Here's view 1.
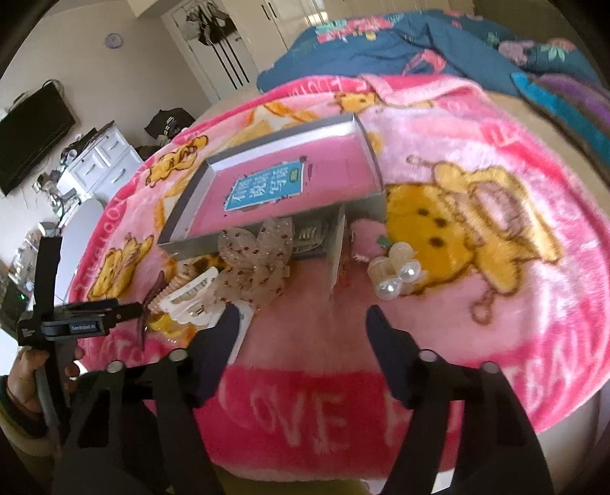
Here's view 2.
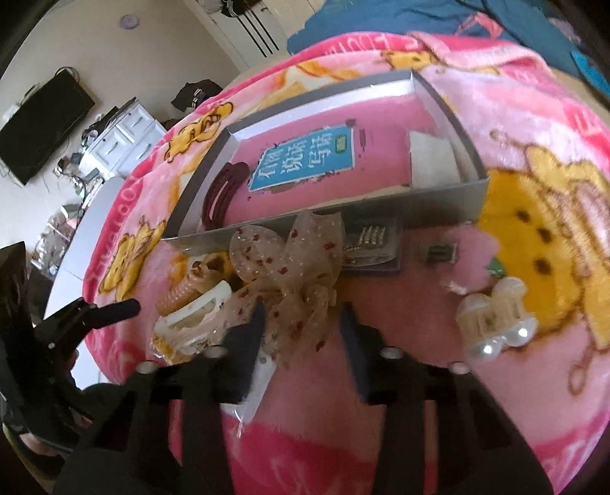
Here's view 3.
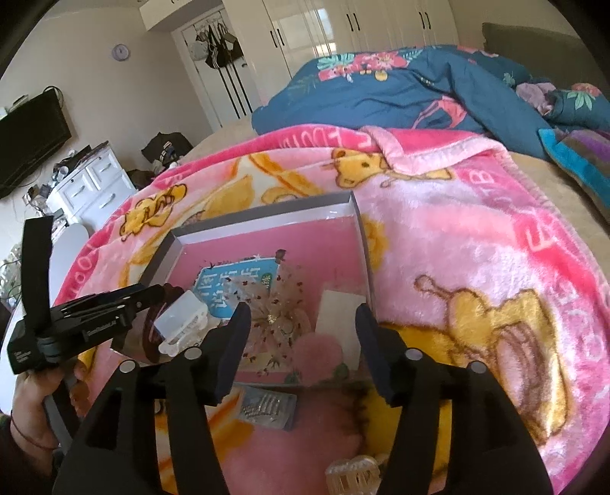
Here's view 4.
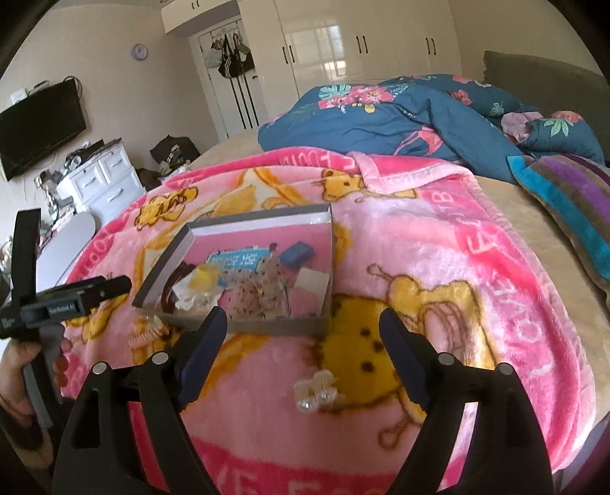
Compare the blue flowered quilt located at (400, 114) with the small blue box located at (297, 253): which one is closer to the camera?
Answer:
small blue box
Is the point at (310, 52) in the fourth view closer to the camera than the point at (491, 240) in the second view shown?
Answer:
No.
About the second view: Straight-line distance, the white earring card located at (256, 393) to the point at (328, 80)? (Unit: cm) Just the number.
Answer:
47.5
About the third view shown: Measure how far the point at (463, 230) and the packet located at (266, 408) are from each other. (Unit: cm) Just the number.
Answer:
26.6
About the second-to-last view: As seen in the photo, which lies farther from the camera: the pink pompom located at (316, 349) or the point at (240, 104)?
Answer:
point at (240, 104)
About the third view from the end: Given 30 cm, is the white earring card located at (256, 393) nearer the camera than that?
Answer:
Yes.
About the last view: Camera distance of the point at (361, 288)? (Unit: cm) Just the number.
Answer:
28.7
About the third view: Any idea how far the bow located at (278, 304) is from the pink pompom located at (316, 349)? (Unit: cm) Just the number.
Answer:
7.0
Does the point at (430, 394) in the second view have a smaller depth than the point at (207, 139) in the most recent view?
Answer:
Yes.
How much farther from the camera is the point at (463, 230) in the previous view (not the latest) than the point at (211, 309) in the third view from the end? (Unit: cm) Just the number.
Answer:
6.4
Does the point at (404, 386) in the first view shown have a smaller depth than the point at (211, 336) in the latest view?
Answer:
Yes.
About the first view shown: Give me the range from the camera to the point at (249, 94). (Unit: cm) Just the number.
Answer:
99.0
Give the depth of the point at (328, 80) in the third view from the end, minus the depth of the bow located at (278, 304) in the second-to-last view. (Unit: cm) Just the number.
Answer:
15.1
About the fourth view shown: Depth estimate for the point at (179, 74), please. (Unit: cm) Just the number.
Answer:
200.4
